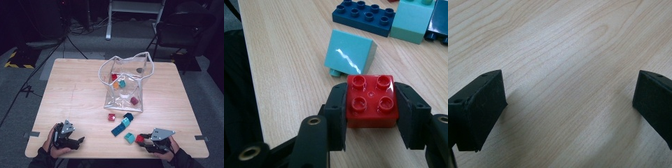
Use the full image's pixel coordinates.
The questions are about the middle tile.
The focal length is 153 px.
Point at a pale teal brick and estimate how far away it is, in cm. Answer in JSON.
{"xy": [350, 54], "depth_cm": 11.2}
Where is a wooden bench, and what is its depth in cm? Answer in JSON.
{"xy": [290, 66], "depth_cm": 13.4}
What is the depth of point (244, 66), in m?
0.212
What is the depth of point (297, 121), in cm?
10.7
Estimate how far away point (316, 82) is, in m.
0.125
